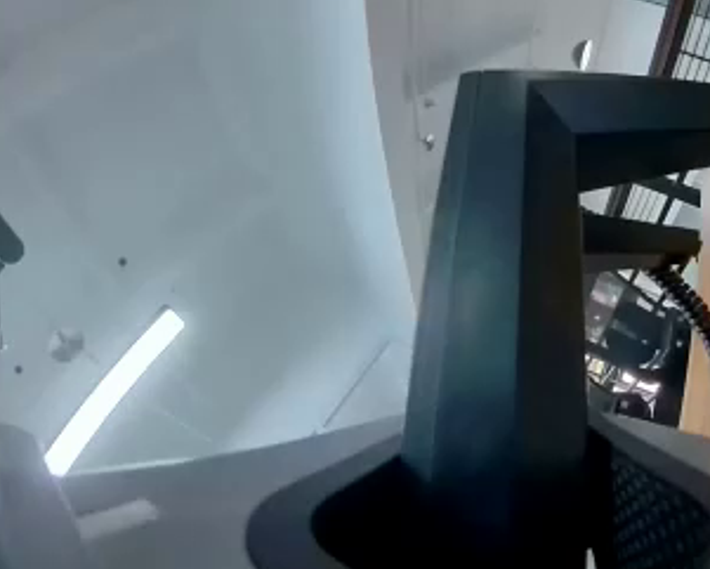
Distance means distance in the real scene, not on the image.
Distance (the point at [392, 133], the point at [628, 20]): 4.85 m
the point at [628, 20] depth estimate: 3.24 m
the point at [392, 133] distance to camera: 1.87 m
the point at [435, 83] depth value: 3.77 m
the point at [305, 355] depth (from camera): 3.49 m
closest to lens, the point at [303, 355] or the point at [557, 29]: the point at [303, 355]
